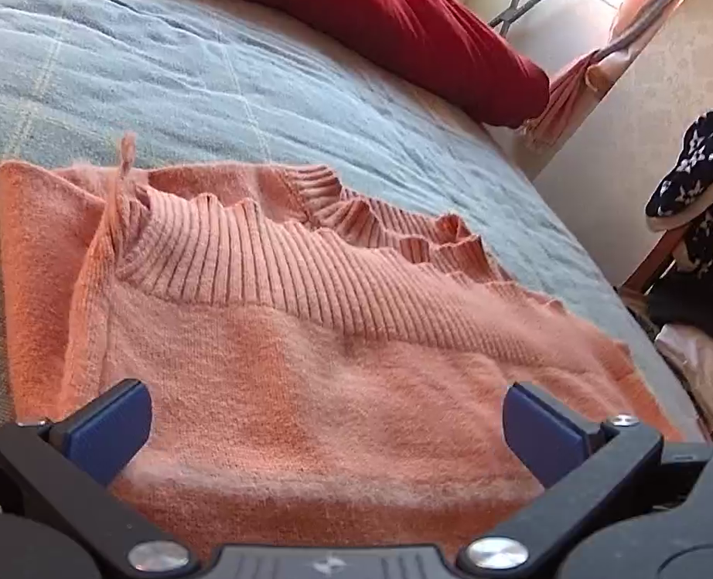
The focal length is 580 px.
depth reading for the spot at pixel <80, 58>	0.334 m.
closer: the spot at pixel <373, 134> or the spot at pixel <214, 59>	The spot at pixel <214, 59>.
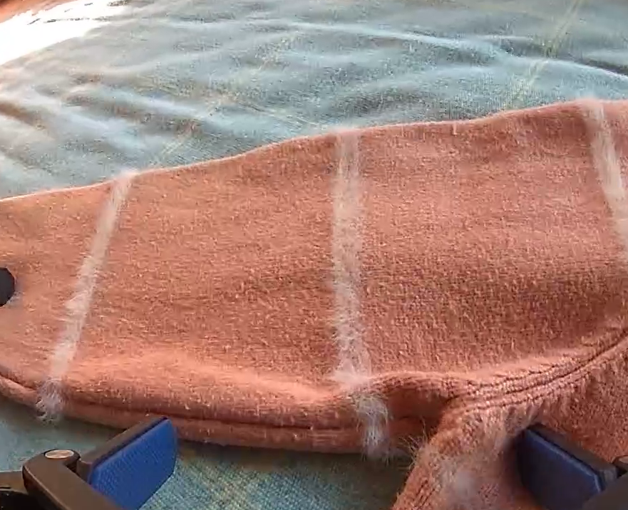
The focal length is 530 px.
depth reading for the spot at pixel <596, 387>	0.125 m.
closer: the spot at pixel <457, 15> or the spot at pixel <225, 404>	The spot at pixel <225, 404>.
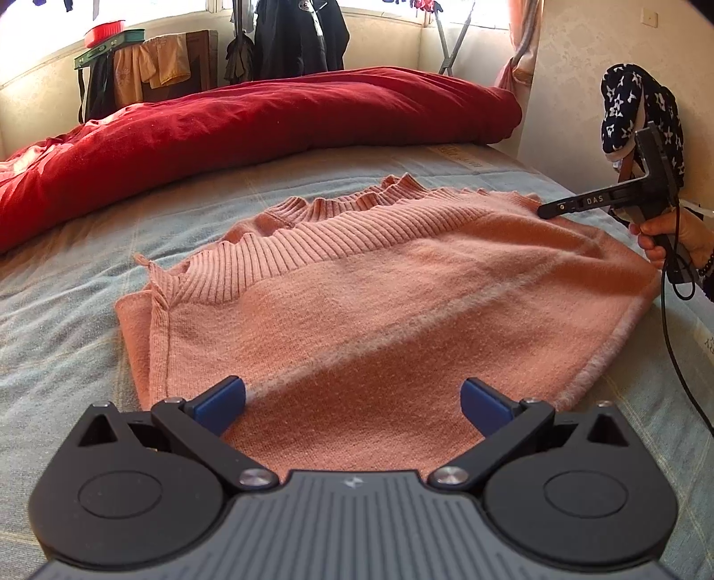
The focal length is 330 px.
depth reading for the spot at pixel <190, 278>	0.214 m.
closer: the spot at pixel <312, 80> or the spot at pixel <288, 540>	The spot at pixel <288, 540>.
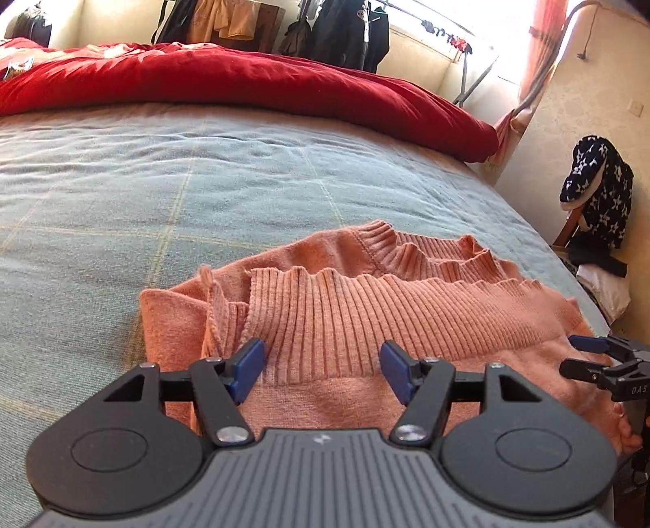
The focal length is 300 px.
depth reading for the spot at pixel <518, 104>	1.422 m.
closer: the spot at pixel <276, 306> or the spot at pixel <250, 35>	The spot at pixel <276, 306>.
